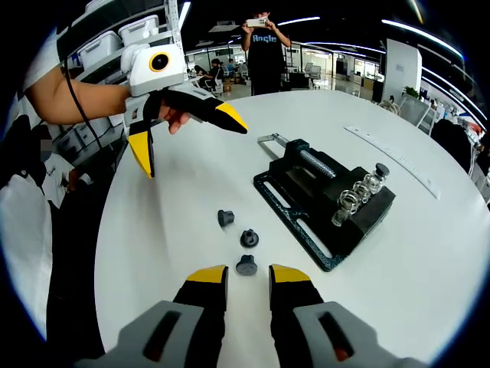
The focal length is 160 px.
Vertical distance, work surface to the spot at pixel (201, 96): 11.4 cm
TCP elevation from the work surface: 1.8 cm
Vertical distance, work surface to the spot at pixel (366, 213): 4.5 cm
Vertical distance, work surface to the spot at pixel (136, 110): 12.9 cm
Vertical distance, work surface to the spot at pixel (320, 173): 3.0 cm
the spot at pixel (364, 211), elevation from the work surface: 4.6 cm
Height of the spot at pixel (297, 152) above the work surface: 3.8 cm
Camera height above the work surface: 14.9 cm
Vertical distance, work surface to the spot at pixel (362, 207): 4.6 cm
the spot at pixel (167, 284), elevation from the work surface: 0.0 cm
